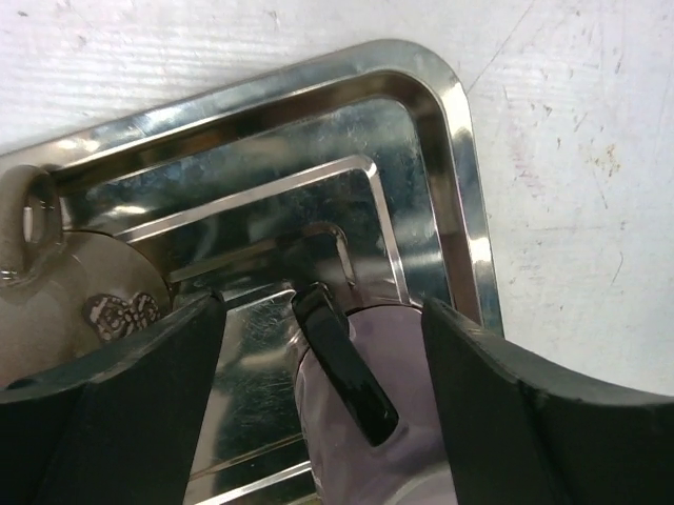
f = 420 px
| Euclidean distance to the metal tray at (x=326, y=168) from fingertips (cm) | 6 |
